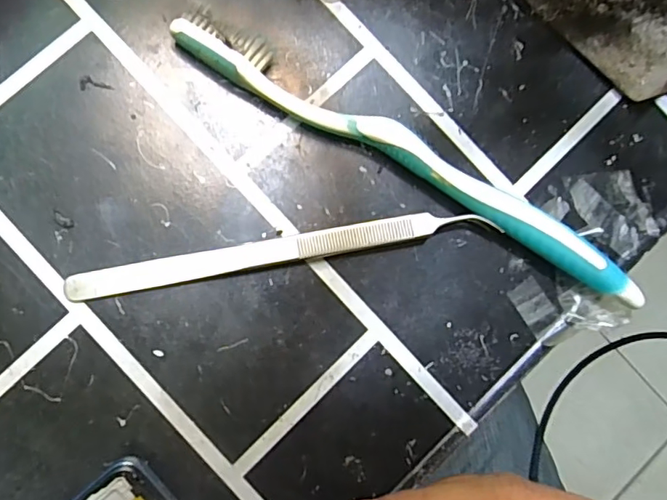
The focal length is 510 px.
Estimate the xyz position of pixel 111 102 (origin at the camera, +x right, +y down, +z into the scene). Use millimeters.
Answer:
(-79, -52, 169)

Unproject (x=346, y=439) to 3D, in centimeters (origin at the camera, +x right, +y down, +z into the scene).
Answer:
(0.4, 6.5, 18.3)

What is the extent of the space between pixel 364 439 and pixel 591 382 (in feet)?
3.37

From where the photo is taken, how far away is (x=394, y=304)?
7.36 inches

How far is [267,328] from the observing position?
17.8 centimetres

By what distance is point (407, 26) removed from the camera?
0.19m

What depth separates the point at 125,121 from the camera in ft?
0.56

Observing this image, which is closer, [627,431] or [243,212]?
[243,212]

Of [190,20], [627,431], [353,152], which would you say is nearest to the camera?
[190,20]

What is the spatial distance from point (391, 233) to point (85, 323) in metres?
0.11

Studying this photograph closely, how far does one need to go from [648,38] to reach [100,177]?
21.2 cm

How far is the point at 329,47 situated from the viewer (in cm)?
18.3

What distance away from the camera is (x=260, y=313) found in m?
0.18

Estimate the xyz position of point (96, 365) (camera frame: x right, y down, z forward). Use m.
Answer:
(-0.080, 0.039, 0.167)

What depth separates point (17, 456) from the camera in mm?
162

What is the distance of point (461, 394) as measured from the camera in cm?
19.0

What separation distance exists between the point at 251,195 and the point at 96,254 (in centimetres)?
5.7

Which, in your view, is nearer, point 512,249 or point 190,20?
point 190,20

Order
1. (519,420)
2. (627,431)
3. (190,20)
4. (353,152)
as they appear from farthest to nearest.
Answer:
(627,431) > (519,420) > (353,152) > (190,20)

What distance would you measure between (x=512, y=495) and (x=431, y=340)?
0.168 feet

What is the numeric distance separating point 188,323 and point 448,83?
0.13 meters

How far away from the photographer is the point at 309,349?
0.594 feet

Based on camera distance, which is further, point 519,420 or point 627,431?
point 627,431
